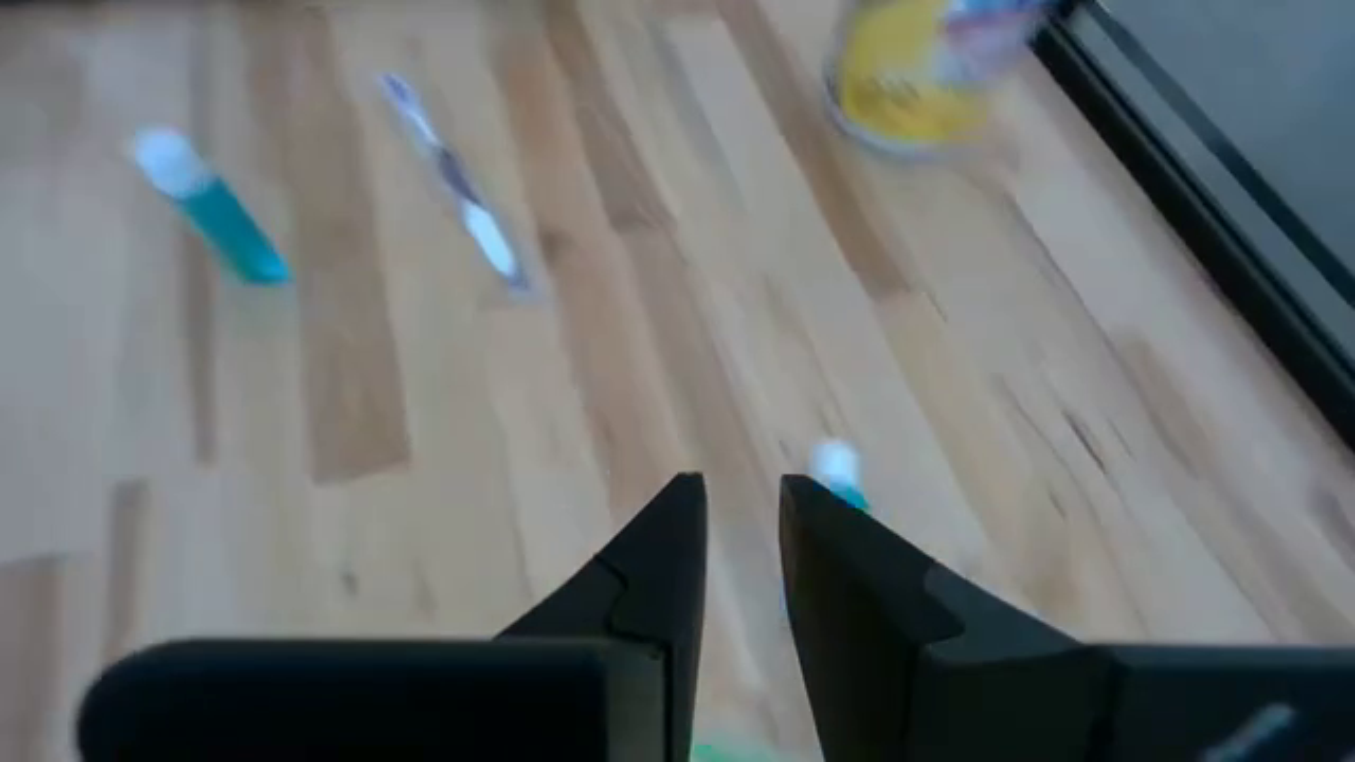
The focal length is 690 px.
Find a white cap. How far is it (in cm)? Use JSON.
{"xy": [176, 170], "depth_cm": 30.6}
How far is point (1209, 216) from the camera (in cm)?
43.4
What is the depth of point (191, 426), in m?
0.337
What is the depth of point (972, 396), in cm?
37.8
